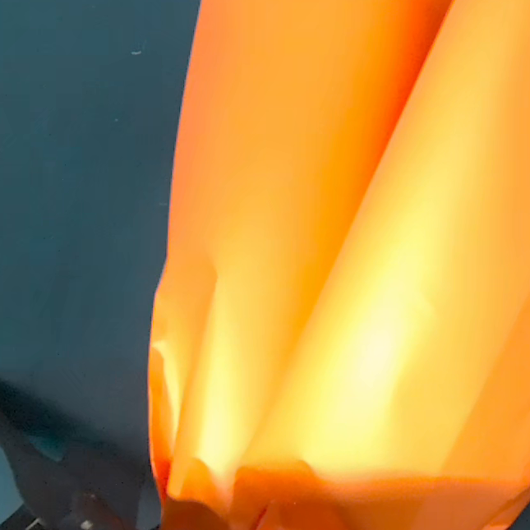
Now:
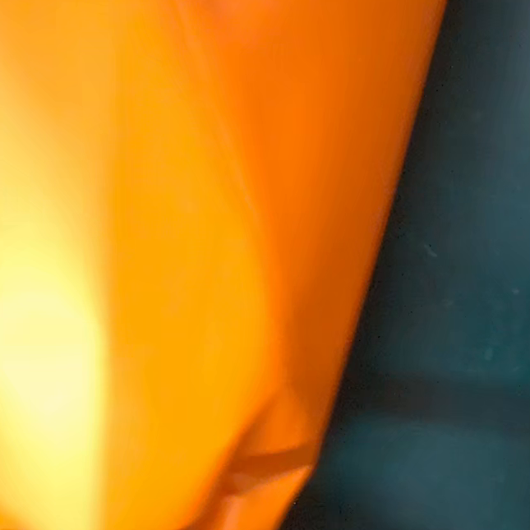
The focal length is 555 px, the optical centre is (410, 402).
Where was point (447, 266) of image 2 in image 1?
out of view
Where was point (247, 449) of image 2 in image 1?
moved
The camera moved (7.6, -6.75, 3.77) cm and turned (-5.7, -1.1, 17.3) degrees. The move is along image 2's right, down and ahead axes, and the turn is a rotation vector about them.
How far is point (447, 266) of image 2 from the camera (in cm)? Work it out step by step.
In image 1: out of view, so can't triangulate
Depth ≈ 16.7 cm
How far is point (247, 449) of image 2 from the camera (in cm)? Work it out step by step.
In image 1: it moved, so can't triangulate
Depth ≈ 11.4 cm
